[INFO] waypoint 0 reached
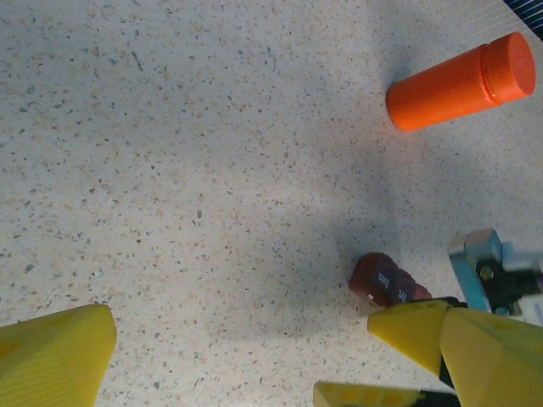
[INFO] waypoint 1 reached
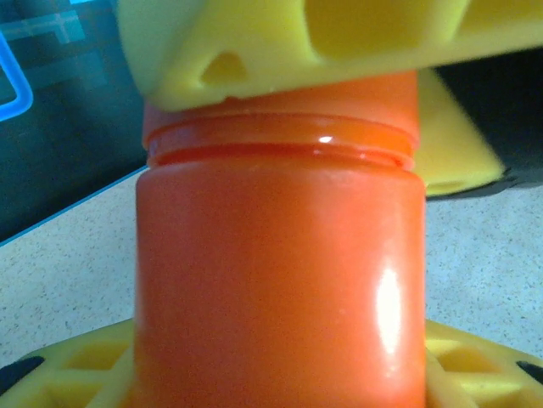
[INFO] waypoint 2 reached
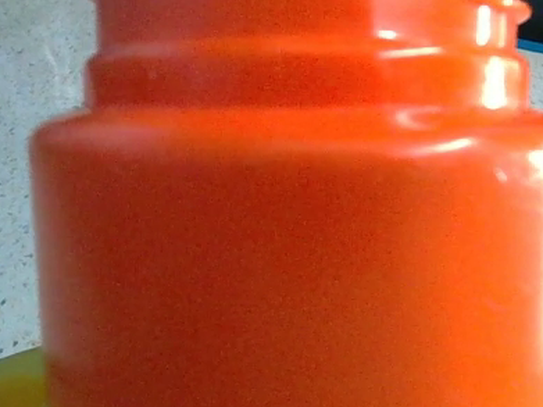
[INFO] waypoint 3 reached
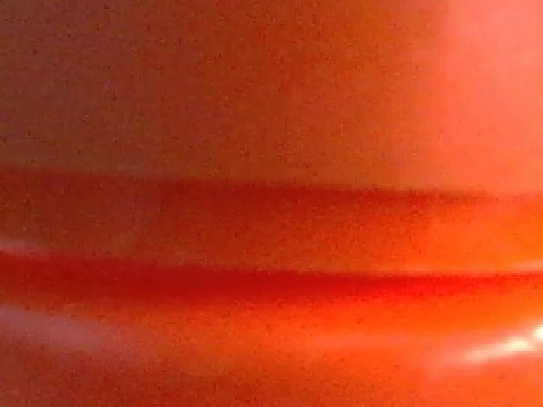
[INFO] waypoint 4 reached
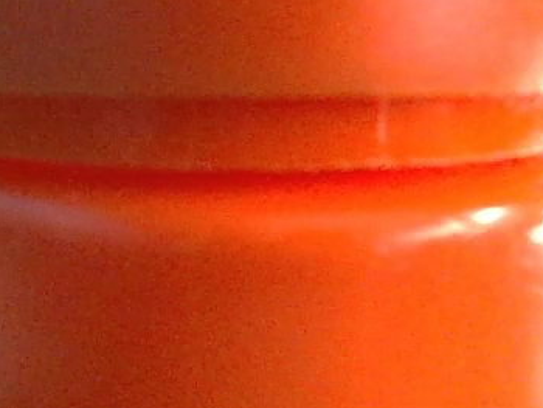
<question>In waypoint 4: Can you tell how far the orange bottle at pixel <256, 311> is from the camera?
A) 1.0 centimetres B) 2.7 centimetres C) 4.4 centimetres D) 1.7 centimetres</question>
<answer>C)</answer>
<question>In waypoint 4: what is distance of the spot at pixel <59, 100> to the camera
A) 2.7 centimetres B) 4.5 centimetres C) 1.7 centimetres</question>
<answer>B)</answer>
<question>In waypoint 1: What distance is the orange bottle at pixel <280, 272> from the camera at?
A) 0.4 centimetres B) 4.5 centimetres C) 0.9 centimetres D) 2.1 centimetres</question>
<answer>B)</answer>
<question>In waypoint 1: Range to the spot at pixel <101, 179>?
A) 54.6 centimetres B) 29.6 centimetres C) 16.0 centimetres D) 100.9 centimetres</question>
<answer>A)</answer>
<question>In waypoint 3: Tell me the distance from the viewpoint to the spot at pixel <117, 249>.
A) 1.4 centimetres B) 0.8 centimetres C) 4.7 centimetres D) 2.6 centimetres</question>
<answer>C)</answer>
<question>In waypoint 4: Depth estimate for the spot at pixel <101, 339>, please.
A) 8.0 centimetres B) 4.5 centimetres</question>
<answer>B)</answer>
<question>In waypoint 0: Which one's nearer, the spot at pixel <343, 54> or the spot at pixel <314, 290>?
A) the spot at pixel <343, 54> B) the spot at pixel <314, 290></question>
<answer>B)</answer>
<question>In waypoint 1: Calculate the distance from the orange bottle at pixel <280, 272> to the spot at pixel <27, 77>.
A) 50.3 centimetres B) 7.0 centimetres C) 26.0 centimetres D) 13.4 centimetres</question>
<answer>A)</answer>
